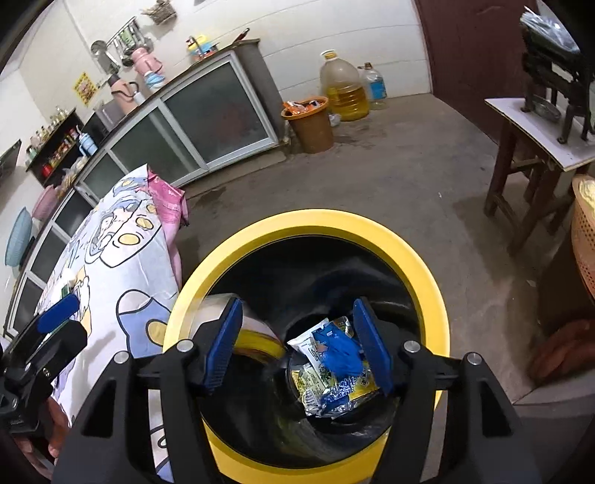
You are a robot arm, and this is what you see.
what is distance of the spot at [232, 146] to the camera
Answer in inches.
48
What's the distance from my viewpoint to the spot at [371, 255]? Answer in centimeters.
22
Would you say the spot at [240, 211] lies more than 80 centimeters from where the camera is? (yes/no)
Yes
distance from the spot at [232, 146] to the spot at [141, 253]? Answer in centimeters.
106
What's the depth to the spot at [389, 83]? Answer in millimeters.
1314
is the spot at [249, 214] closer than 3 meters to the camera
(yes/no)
Yes
